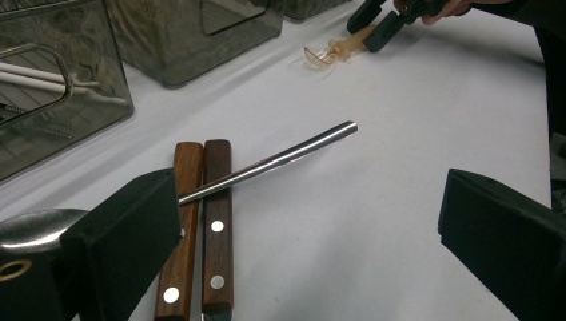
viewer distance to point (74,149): 173 millimetres
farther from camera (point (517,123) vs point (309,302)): Point (517,123)
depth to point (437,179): 201 millimetres
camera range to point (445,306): 143 millimetres
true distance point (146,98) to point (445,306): 227 millimetres
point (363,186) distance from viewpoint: 187 millimetres
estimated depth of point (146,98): 212 millimetres
